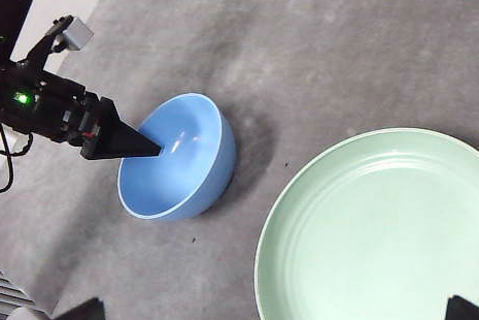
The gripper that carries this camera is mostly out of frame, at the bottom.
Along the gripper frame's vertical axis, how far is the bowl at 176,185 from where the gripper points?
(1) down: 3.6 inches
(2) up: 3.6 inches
1
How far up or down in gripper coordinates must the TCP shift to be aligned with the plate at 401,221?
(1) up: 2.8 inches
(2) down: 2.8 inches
2
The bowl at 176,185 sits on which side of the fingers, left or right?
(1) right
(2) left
2
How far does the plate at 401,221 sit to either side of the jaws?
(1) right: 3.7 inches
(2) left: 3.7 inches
1
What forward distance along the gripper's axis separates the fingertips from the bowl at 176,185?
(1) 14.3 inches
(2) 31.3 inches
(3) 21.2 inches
1
